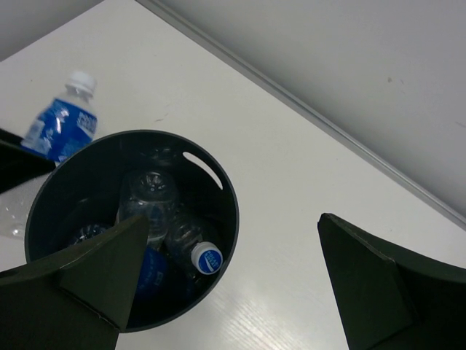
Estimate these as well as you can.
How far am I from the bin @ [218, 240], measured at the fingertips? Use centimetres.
approximately 18.0 centimetres
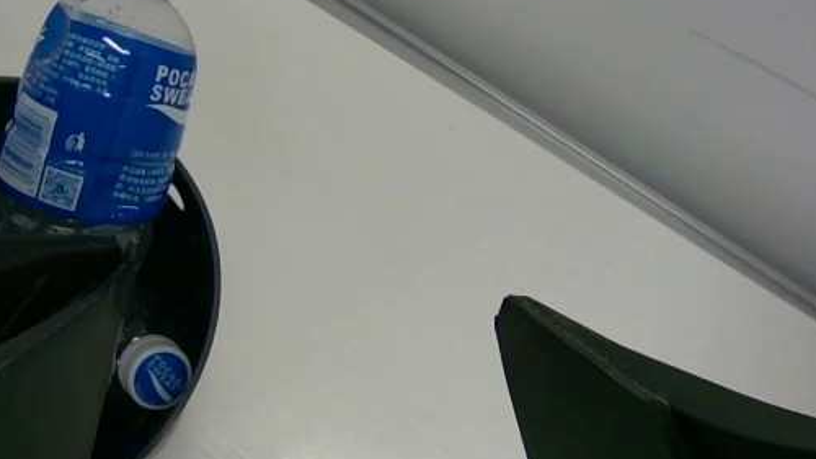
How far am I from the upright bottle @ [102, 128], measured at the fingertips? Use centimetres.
approximately 11.6 centimetres
